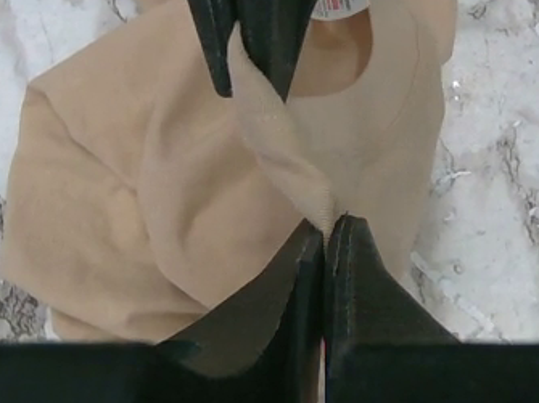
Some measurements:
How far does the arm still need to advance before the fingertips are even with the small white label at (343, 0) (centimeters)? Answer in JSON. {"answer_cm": 12.6}
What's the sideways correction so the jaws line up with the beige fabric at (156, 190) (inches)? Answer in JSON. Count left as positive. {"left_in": 3.5}
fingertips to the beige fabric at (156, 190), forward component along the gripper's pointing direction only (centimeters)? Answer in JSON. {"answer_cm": 10.0}
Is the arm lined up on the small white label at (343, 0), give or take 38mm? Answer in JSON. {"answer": true}
